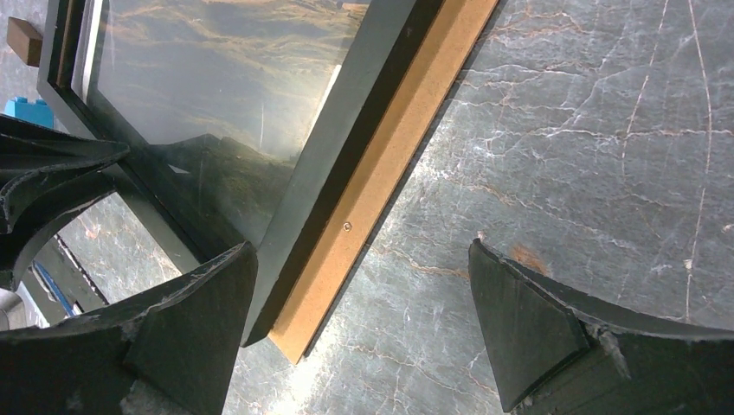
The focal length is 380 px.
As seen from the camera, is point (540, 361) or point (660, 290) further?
point (660, 290)

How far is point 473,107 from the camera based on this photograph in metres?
0.165

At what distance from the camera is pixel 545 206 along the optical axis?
15.4cm

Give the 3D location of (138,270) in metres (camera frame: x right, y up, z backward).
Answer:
(-0.205, -0.055, -0.336)

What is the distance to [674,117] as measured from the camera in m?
0.130

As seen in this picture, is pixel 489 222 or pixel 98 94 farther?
pixel 98 94

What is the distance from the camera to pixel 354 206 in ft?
0.659

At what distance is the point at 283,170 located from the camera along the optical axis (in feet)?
0.732

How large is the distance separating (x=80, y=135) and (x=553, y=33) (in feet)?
1.249

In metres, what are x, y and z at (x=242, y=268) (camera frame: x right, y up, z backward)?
(-0.043, -0.021, -0.132)

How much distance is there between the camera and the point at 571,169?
0.148 meters

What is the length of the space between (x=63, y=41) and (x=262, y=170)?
27.3cm

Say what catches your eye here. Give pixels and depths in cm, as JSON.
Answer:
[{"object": "small brown block", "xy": [23, 41], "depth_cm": 38.6}, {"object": "board", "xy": [389, 173], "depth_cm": 18.9}]

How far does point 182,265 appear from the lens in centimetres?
26.2

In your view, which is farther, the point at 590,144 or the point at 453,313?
the point at 453,313

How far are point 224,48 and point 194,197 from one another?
0.350 feet

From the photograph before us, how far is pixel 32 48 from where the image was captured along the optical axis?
387mm

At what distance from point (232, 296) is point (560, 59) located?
0.151m
